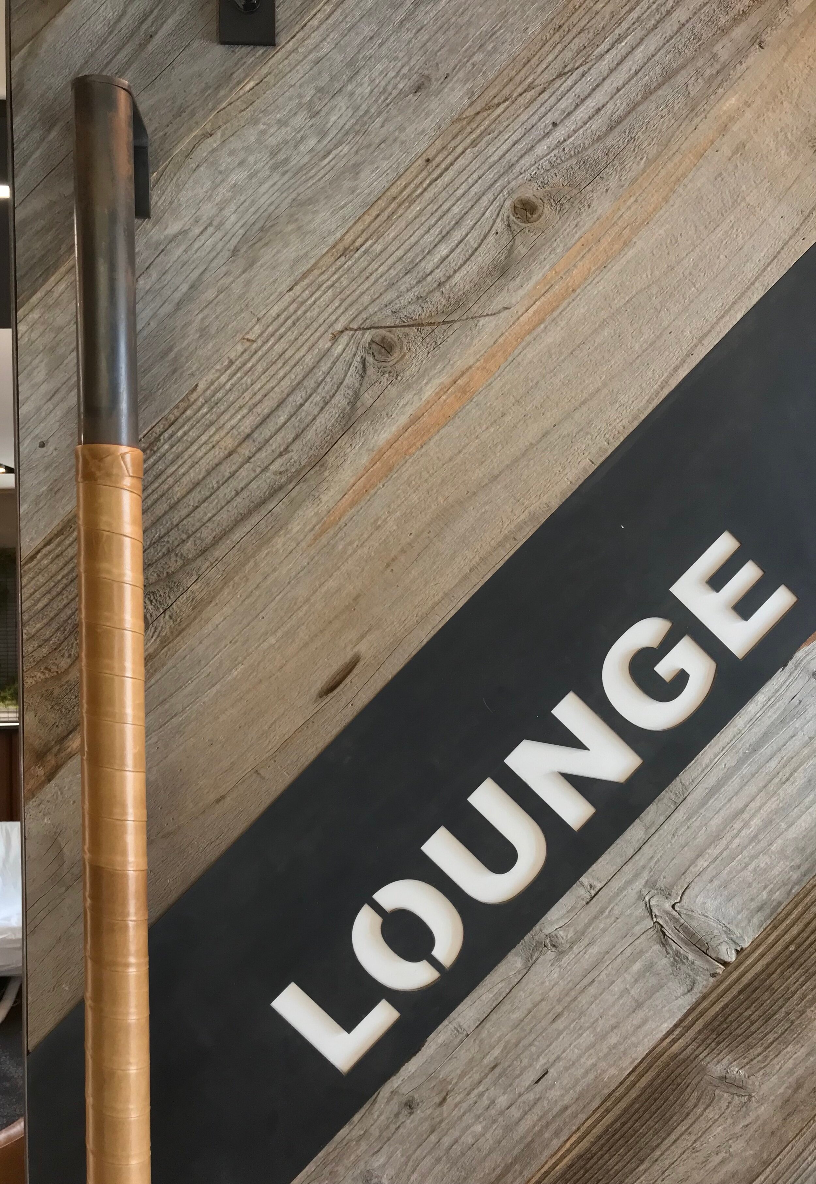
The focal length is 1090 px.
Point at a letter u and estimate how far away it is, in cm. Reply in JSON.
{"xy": [474, 867], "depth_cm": 68.1}
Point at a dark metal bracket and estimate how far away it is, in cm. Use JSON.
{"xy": [141, 165], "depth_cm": 66.8}
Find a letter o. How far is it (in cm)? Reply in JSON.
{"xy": [425, 913], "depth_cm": 67.7}
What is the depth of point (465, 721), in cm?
68.7
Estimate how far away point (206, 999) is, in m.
0.662
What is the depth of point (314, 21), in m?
0.687
